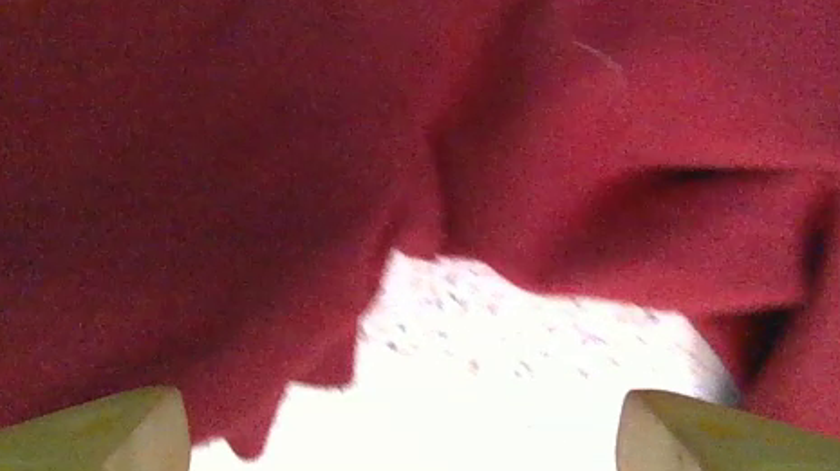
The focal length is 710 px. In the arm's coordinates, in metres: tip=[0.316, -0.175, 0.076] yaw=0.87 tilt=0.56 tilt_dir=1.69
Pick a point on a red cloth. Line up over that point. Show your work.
Red cloth: pixel (196, 26)
Spot straight below the gripper: (315, 339)
Error right in the image ≈ -0.019 m
Error up in the image ≈ 0.058 m
Image right, in the arm's axes = (cos(yaw), sin(yaw)) = (cos(0.87), sin(0.87)) = (0.645, 0.764)
Image up, in the arm's axes = (-sin(yaw), cos(yaw)) = (-0.764, 0.645)
Move = error right · image right + error up · image up = -0.019 · (0.645, 0.764) + 0.058 · (-0.764, 0.645) = (-0.057, 0.023) m
New position = tip + move = (0.316, -0.175) + (-0.057, 0.023) = (0.259, -0.152) m
Distance to move = √((-0.057)² + 0.023²) = 0.061 m
Lined up before moving (within 0.02 m)? 0.061 ≥ 0.02, so no
